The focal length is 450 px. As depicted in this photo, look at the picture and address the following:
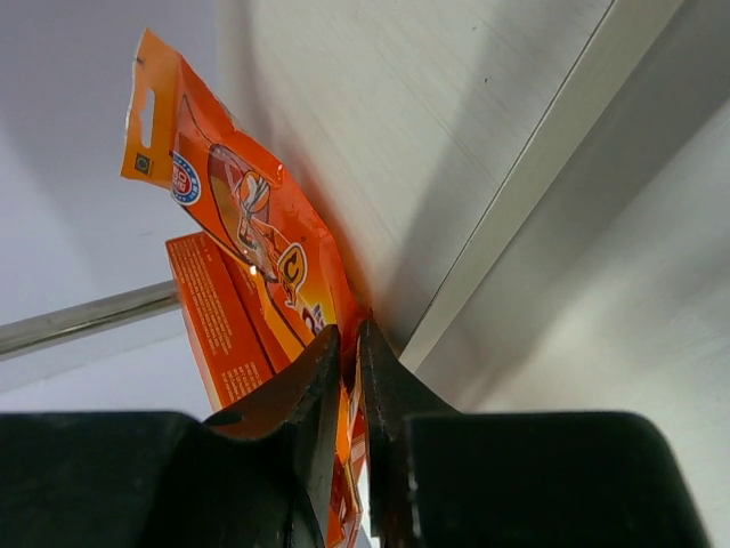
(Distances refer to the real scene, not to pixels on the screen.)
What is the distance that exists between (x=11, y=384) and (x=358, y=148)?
60.1 centimetres

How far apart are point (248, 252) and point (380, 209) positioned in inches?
2.56

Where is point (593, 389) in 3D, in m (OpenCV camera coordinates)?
(0.081, 0.040, 0.160)

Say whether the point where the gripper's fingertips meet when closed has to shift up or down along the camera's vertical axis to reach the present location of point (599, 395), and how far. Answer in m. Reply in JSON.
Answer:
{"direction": "down", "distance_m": 0.023}

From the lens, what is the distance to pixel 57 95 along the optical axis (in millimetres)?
315

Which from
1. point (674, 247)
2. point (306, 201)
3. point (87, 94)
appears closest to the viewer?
point (674, 247)

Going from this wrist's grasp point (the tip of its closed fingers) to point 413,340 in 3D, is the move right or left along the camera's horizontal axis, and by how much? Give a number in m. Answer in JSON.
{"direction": "right", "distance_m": 0.019}

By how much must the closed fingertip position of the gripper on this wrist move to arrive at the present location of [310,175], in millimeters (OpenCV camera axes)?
(-15, -56, 13)

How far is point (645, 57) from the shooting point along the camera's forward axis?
115 mm

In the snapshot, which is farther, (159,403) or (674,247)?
(159,403)

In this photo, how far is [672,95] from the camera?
0.368 ft

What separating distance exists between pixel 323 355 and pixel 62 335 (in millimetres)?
294

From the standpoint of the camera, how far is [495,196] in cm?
8.7

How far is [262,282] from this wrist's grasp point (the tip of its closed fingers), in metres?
0.043

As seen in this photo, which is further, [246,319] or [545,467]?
[246,319]

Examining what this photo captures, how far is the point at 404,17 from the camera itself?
0.095m

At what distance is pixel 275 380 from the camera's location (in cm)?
10.1

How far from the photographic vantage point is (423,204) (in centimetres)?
10.7

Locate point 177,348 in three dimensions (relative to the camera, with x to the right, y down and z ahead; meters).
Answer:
(-0.256, 0.096, 0.606)

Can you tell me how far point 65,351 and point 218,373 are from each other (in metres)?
0.443

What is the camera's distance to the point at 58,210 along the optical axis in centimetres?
38.5

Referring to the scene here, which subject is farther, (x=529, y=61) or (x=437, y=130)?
(x=437, y=130)

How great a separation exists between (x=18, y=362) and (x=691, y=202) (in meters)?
0.626

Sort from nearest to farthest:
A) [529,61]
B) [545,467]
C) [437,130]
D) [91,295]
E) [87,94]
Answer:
[545,467] < [529,61] < [437,130] < [87,94] < [91,295]

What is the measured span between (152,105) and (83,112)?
0.767ft

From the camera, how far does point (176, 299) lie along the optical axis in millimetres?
353

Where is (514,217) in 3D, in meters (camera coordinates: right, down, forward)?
(0.032, -0.013, 0.098)
